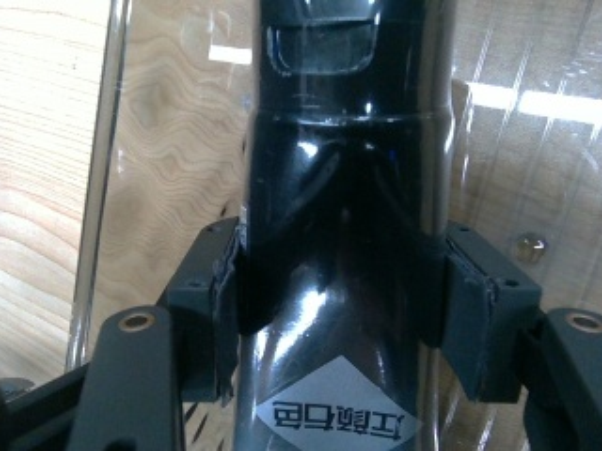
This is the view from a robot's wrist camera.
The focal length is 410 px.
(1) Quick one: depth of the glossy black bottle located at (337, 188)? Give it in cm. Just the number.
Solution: 7.3
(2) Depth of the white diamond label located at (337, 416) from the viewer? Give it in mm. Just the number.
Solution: 79
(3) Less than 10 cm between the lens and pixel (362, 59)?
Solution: yes
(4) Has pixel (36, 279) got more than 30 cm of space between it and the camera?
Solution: no
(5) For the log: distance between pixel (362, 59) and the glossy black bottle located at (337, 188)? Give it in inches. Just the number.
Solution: 0.9
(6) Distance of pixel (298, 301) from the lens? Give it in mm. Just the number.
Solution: 78
